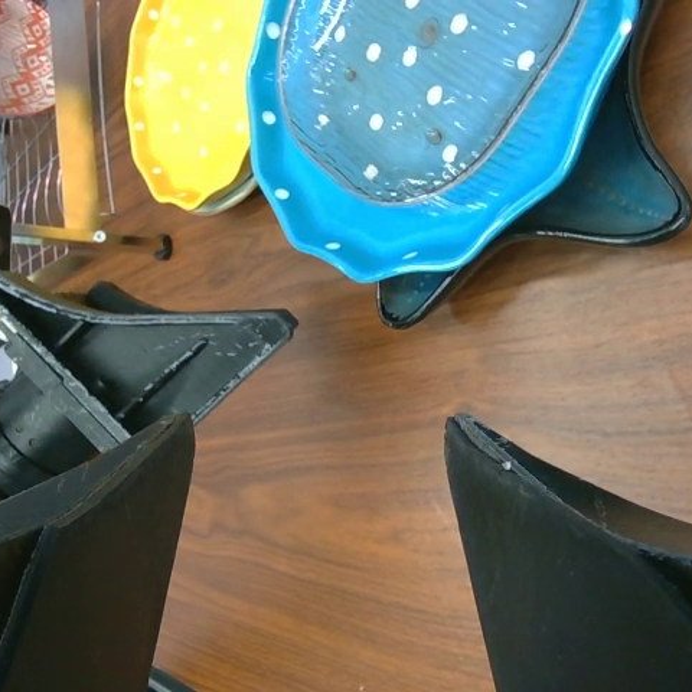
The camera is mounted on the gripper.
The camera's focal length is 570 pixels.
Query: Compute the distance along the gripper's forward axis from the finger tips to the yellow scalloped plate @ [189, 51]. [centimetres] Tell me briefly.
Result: Estimated 35.7 cm.
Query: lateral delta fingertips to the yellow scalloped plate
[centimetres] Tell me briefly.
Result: Roughly 9.7 cm to the left.
